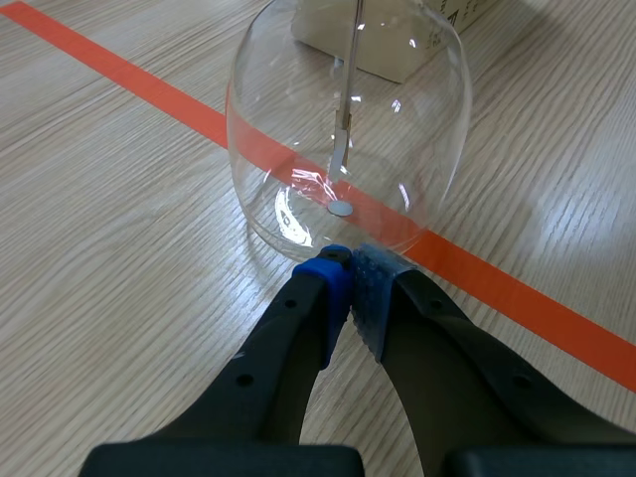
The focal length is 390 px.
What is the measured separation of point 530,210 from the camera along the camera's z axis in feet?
0.650

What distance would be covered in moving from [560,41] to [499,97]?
0.094 m

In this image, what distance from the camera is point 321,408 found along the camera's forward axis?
5.68 inches

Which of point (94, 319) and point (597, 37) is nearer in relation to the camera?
point (94, 319)

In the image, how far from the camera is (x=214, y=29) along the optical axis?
0.282m

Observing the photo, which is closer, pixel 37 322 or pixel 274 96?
pixel 37 322

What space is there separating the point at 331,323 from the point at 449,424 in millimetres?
42

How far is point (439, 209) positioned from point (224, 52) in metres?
0.185

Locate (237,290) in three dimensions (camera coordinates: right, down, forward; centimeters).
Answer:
(-3.7, 1.9, 16.9)

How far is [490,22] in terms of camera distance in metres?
0.298

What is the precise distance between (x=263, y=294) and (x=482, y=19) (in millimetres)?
280

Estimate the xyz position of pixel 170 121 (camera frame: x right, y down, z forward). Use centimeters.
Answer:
(-8.8, -7.3, 22.7)

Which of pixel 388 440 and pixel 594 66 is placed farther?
pixel 594 66

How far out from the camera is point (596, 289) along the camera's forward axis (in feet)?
0.570

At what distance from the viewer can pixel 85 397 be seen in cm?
14.4

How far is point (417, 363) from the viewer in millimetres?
90

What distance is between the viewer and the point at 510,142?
0.226m
